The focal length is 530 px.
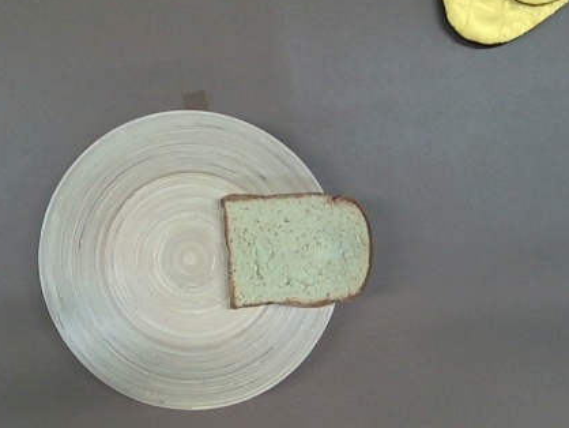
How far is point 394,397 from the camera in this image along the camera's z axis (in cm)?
57.9

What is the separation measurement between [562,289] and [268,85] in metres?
0.38

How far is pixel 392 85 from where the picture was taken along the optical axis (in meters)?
0.57

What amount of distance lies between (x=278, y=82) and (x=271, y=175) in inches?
3.93

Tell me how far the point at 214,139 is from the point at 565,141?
0.36 meters

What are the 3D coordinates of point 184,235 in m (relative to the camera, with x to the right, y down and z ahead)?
(-0.105, 0.022, 0.547)

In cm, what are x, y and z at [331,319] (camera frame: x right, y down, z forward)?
(5.0, 11.4, 57.2)

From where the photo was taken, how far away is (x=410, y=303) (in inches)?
22.72

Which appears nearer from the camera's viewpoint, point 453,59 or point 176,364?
point 176,364

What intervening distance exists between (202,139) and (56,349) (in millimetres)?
277

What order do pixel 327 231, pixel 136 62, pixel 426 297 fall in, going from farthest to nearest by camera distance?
pixel 426 297, pixel 136 62, pixel 327 231

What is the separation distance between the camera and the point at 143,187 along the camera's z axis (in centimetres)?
53.4

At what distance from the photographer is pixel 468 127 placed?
22.63 inches

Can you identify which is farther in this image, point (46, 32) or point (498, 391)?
point (498, 391)

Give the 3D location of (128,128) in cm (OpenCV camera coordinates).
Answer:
(-15.3, -8.3, 51.0)

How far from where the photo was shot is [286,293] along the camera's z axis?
51.9 centimetres

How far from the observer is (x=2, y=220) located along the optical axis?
1.749ft

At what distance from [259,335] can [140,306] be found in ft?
0.42

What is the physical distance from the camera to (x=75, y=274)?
0.52m

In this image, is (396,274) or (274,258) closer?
(274,258)

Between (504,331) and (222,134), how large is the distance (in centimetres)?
36.7

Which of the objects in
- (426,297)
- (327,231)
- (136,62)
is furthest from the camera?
(426,297)

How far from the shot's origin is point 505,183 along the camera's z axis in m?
0.58
